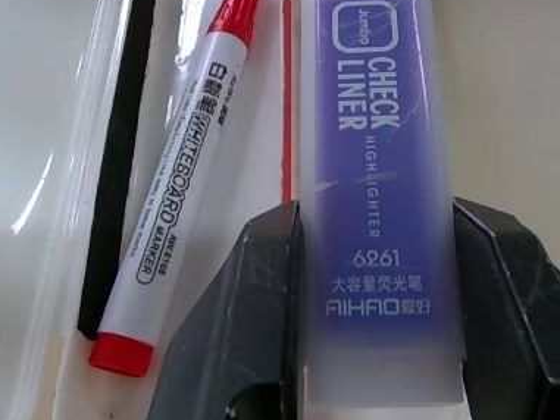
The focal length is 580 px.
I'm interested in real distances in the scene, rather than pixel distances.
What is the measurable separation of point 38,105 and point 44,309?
52 millimetres

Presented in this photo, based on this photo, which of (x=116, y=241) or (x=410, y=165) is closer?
(x=410, y=165)

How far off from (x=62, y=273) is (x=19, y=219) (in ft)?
0.052

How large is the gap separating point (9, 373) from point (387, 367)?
0.087 m

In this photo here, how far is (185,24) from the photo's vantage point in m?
0.181

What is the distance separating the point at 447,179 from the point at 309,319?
0.031m

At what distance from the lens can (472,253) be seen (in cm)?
8.3

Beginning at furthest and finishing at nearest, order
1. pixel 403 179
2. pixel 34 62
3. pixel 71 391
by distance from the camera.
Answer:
pixel 34 62, pixel 71 391, pixel 403 179

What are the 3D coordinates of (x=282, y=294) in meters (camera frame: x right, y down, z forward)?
(0.000, 0.011, 0.074)

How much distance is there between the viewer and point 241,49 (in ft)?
0.535

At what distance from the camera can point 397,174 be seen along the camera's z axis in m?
0.089

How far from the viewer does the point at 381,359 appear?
84 mm

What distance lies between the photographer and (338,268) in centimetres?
8.6

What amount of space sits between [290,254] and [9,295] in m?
0.081

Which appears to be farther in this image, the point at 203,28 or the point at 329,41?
the point at 203,28

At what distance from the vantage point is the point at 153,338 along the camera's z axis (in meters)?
0.132

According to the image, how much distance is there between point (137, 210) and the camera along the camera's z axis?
154 mm

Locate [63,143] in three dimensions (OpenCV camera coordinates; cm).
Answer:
(-5.5, -1.7, 15.2)

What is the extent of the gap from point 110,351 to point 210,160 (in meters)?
0.052

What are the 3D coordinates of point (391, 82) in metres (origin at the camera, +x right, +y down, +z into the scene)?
(0.019, -0.021, 0.095)

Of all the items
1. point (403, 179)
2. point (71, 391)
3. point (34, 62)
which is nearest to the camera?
point (403, 179)

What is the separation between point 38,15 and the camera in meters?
0.160

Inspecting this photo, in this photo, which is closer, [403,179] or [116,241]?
[403,179]
